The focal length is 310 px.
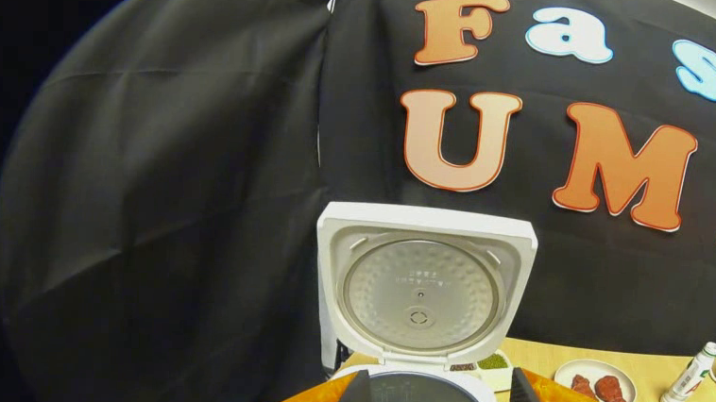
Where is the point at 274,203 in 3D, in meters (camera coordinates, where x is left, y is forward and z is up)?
(0.255, 0.899, 0.000)

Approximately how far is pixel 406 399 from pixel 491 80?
2.726 ft

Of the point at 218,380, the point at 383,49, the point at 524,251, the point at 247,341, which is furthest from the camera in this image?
the point at 383,49

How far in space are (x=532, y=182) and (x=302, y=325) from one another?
97.3 centimetres

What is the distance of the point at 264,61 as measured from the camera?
75.7 centimetres

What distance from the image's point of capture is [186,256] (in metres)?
0.615

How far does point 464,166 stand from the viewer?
2.527 feet

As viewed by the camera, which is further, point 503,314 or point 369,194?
point 369,194

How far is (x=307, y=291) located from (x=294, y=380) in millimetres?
449

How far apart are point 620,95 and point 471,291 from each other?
656 millimetres

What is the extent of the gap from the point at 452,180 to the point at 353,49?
0.634 meters

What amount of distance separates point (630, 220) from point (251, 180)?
976 mm

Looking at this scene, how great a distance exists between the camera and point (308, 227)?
1059 mm

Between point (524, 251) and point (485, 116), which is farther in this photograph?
point (485, 116)

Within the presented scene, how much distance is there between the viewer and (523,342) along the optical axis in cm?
60.9

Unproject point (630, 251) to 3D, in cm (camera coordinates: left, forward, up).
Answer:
(-63.7, 49.2, -10.8)

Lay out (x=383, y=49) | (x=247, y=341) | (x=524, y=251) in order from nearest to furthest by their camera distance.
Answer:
(x=524, y=251), (x=247, y=341), (x=383, y=49)

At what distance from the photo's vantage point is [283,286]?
0.956 m

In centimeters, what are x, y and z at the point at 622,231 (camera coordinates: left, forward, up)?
(-61.0, 50.7, -5.4)

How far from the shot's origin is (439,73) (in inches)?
30.83

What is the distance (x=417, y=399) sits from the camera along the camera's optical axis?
358mm

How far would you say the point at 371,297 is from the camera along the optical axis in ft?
1.196

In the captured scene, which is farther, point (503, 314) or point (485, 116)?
point (485, 116)
